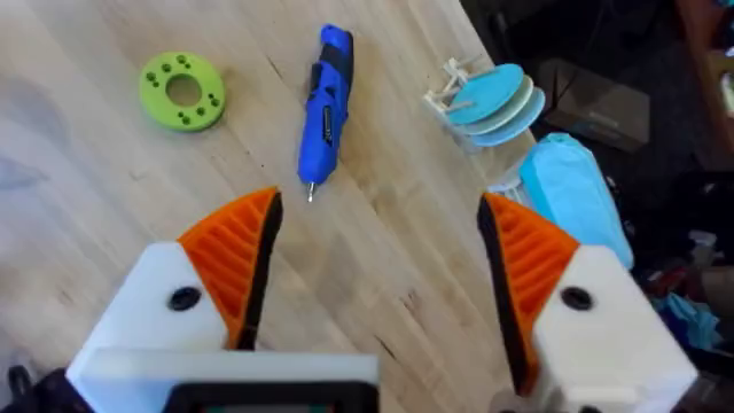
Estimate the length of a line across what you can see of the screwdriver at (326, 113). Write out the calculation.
Actual size ≈ 5.1 cm
Endpoints: (305, 110), (346, 116)
Size in the image = √((346 − 305)² + (116 − 110)²) = 41 px
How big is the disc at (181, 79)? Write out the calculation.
Actual size ≈ 8.8 cm
Endpoints: (181, 52), (181, 130)
Size in the image = 130 − 52 = 78 px
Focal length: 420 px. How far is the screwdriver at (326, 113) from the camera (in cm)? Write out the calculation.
Depth = focal length × actual size ÷ size in the image = 420 × 5.1 ÷ 41 = 52.2 cm
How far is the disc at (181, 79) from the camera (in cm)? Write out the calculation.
Depth = focal length × actual size ÷ size in the image = 420 × 8.8 ÷ 78 = 47.4 cm
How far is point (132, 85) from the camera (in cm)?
46.3
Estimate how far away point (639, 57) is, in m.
2.197
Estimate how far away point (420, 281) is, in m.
0.612
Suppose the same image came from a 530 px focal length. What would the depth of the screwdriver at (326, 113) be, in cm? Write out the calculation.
Depth = focal length × actual size ÷ size in the image = 530 × 5.1 ÷ 41 = 65.9 cm
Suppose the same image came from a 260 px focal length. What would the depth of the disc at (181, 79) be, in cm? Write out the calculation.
Depth = focal length × actual size ÷ size in the image = 260 × 8.8 ÷ 78 = 29.3 cm
